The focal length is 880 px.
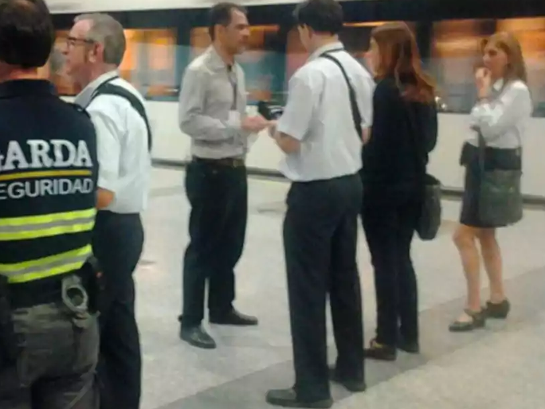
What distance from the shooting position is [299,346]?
11.3 feet

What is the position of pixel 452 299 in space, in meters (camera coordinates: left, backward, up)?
(-1.07, -5.20, -0.57)

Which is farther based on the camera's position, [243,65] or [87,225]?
[243,65]

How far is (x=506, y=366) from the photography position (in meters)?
4.02

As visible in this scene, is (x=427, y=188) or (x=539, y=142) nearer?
(x=427, y=188)

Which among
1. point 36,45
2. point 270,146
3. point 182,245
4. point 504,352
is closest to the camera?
point 36,45

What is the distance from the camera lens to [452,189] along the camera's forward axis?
28.9 feet

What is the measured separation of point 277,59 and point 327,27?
18.5 feet

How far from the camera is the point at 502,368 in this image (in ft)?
13.1

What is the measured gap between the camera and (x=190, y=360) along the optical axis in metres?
4.06

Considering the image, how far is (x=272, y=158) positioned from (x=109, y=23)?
7348 mm

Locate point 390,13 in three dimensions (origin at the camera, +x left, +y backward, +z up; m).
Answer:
(-1.12, -8.28, 1.80)

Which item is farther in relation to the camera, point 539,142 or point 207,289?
point 539,142

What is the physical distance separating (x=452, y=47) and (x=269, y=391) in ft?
17.9

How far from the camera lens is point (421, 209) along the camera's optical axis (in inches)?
159

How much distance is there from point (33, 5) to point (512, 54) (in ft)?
10.3

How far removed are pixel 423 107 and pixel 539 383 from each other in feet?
4.31

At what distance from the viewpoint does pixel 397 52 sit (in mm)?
3901

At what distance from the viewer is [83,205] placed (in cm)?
204

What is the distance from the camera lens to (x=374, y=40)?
3.98 m

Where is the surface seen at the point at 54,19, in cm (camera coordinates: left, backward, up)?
(58, -231, 49)

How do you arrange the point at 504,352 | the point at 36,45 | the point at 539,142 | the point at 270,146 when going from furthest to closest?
1. the point at 270,146
2. the point at 539,142
3. the point at 504,352
4. the point at 36,45

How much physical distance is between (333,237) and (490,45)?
171 centimetres
